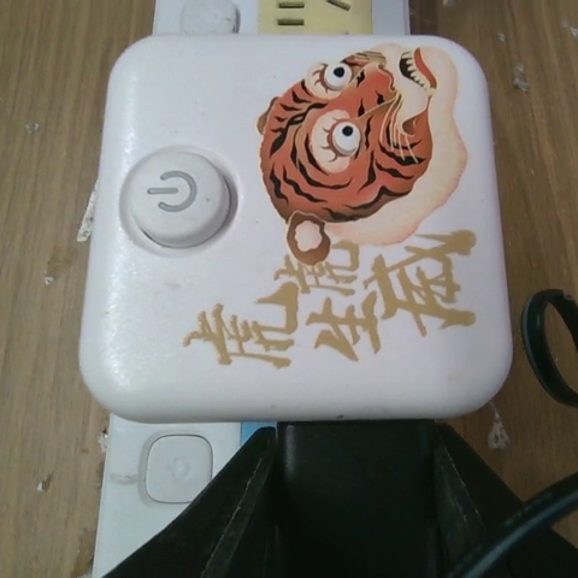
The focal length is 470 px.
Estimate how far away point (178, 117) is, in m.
0.065
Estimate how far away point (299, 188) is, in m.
0.063
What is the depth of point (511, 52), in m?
0.175
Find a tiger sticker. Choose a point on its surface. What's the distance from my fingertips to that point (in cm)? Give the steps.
Where the fingertips would meet: at (354, 452), depth ≈ 9.6 cm
Tiger sticker: at (363, 153), depth ≈ 6.4 cm
Ahead = object depth - fingertip depth = 6.4 - 9.6 = -3.2 cm
Right of the fingertips ≈ 0.1 cm
Down from the fingertips ≈ -5.2 cm
Total distance = sqrt(ahead^2 + right^2 + down^2) = sqrt((-3.2)^2 + 0.1^2 + (-5.2)^2) = 6.1 cm
